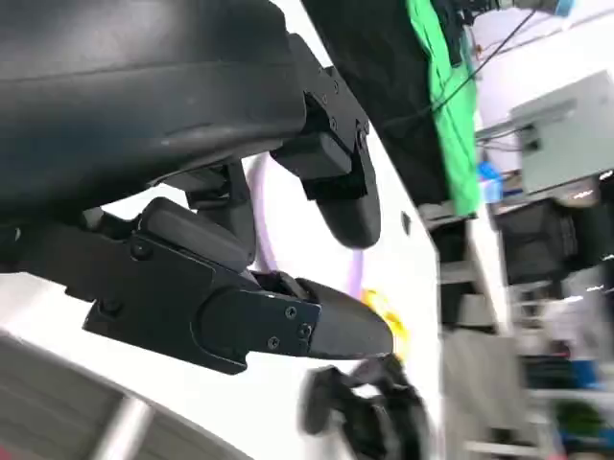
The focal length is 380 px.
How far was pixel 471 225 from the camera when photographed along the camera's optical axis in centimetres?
117.8

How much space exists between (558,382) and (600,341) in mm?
768

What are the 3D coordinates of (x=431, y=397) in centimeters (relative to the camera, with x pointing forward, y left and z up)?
(69.8, -22.1, -30.9)

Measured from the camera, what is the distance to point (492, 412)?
413.0 cm

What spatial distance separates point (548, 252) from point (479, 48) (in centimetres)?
111.2

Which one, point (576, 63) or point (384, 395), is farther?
point (576, 63)

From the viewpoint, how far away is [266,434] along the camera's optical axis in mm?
301

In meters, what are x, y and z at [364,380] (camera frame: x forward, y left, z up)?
(0.328, -0.045, -0.131)

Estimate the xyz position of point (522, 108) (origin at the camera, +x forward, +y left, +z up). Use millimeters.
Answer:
(1546, -868, 510)

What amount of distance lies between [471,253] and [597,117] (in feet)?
2.15

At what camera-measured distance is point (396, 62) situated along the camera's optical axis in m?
0.78

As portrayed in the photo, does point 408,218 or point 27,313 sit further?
point 408,218

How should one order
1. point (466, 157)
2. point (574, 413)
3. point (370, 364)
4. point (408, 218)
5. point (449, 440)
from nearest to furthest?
point (370, 364)
point (408, 218)
point (466, 157)
point (449, 440)
point (574, 413)

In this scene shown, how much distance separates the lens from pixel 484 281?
1.29 metres

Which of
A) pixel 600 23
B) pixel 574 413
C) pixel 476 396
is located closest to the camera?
pixel 600 23

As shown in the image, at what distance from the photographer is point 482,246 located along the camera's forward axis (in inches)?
50.42

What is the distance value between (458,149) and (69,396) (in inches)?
43.76

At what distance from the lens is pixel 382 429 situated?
295 mm

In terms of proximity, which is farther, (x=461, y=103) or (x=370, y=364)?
(x=461, y=103)

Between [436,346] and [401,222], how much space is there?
0.922 feet

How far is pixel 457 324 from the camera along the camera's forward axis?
1859 millimetres

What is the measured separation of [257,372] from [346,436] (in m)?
0.10

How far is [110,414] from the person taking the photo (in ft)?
3.10
